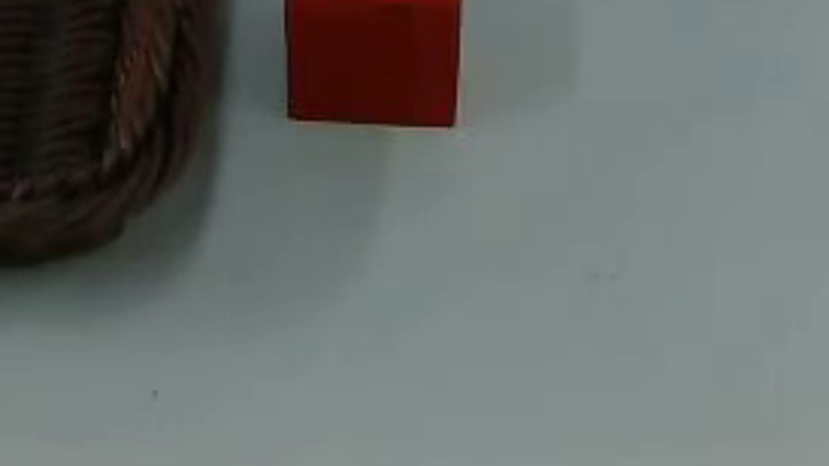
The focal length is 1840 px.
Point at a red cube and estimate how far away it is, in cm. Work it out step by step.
Position in the image: (373, 1)
Edges: (285, 4), (461, 4)
Span in pixels = 461 - 285 = 176 px
Real span: about 4.7 cm
Depth = focal length * real span / span in pixels = 1840 * 4.7 / 176 = 49.1 cm
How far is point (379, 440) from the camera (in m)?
0.455
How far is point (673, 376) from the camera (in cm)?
46.6
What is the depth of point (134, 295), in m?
0.486
